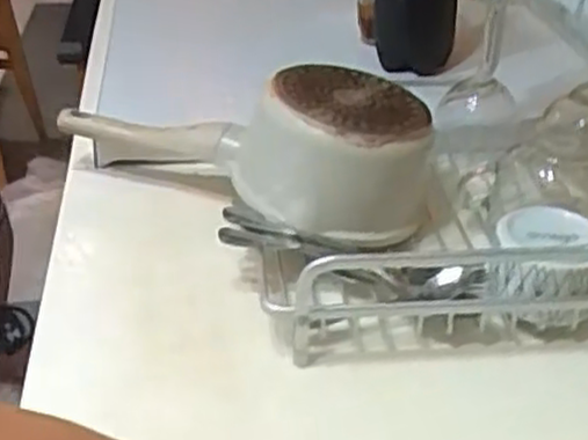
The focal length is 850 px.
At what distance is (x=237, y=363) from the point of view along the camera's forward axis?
23.60 inches

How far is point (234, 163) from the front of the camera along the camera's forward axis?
713 mm

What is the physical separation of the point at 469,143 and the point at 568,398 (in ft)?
0.949

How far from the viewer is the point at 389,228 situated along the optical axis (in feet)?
2.275

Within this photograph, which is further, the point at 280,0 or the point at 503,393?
the point at 280,0

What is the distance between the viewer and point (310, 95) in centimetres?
68.7

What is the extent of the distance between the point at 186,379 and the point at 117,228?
181 millimetres

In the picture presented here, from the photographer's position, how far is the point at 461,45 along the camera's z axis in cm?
91.5

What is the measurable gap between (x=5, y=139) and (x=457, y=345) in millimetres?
2140

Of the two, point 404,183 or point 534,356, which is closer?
point 534,356

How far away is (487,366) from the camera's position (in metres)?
0.611

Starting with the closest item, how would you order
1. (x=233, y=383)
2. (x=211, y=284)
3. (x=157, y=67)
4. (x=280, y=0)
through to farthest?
(x=233, y=383) → (x=211, y=284) → (x=280, y=0) → (x=157, y=67)

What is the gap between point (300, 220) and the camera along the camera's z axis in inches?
27.15

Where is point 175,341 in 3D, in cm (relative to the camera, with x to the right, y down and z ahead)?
(-8.6, 8.7, 62.6)

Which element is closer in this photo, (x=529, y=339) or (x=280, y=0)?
(x=529, y=339)

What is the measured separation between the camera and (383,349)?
61.5 cm

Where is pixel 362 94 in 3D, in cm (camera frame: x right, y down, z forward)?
(5.6, -10.3, 69.2)

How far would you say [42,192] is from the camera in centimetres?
187.8

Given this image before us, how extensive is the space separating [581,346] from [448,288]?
0.330 feet

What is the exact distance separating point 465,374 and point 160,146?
33.7 cm

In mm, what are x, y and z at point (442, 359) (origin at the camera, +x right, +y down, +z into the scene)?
(103, 96, 609)

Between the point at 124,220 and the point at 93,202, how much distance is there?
40 mm

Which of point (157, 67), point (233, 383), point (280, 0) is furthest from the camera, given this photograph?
point (157, 67)
